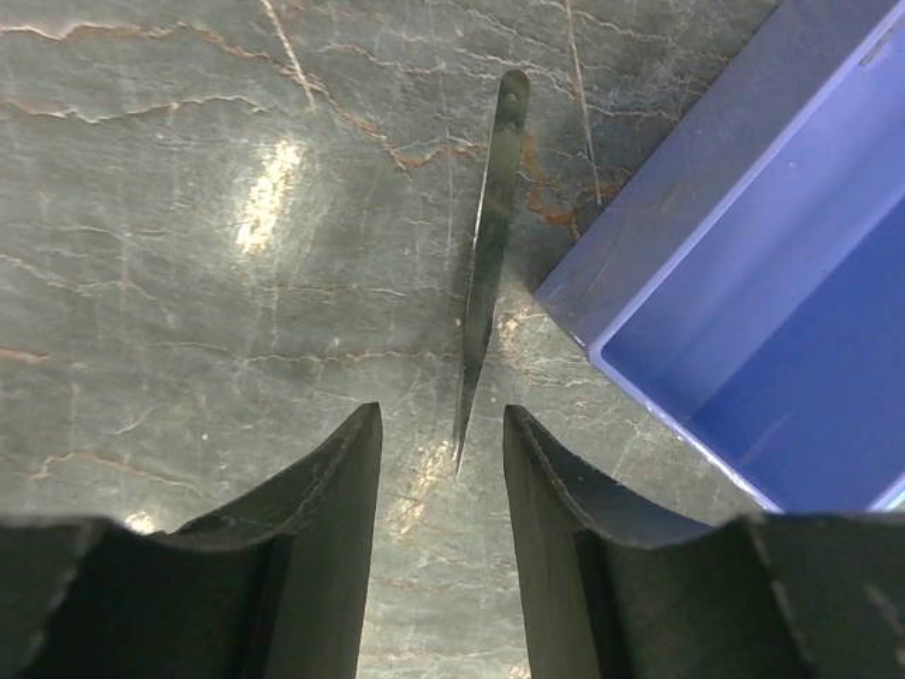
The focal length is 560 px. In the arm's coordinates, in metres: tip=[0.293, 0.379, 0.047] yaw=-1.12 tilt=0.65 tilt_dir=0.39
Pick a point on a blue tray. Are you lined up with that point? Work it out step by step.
Blue tray: at (733, 289)
Where the gripper would land if lowered vertically: (438, 381)
Offset right in the image ~ 0.094 m
Offset up in the image ~ 0.030 m
Image right, in the arm's axes = (cos(yaw), sin(yaw)) = (cos(-1.12), sin(-1.12)) = (0.436, -0.900)
Image up, in the arm's axes = (-sin(yaw), cos(yaw)) = (0.900, 0.436)
Move = offset right * image right + offset up * image up = 0.094 * (0.436, -0.900) + 0.030 * (0.900, 0.436) = (0.068, -0.072) m
Goal = tip + move = (0.293, 0.379) + (0.068, -0.072) = (0.361, 0.307) m
Distance to move = sqrt(0.068**2 + (-0.072)**2) = 0.099 m
Lined up (within 0.02 m)? 0.099 >= 0.02, so no
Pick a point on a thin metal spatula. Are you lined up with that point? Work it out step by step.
Thin metal spatula: at (498, 191)
Where the gripper would land if lowered vertically: (438, 381)
Offset right in the image ~ 0.019 m
Offset up in the image ~ 0.060 m
Image right, in the arm's axes = (cos(yaw), sin(yaw)) = (cos(-1.12), sin(-1.12)) = (0.436, -0.900)
Image up, in the arm's axes = (-sin(yaw), cos(yaw)) = (0.900, 0.436)
Move = offset right * image right + offset up * image up = 0.019 * (0.436, -0.900) + 0.060 * (0.900, 0.436) = (0.062, 0.009) m
Goal = tip + move = (0.293, 0.379) + (0.062, 0.009) = (0.355, 0.388) m
Distance to move = sqrt(0.062**2 + 0.009**2) = 0.063 m
Lined up (within 0.02 m)? 0.063 >= 0.02, so no
